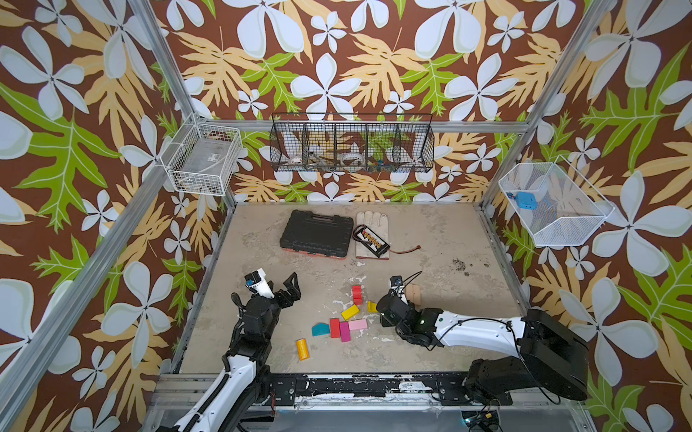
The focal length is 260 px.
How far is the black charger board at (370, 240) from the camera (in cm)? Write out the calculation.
Real span ≈ 16.1 cm
Edge pixels: (354, 228), (385, 251)
Apparent span = √((385 - 354)² + (251 - 228)²) = 39 px
Distance from the camera = focal length · real span / apparent span = 260 · 16.1 / 39 = 107.3 cm
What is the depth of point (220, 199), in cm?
117.8
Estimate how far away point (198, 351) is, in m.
0.846
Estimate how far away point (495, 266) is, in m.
1.031
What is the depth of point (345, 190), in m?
1.225
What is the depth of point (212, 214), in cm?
110.0
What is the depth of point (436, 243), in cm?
109.1
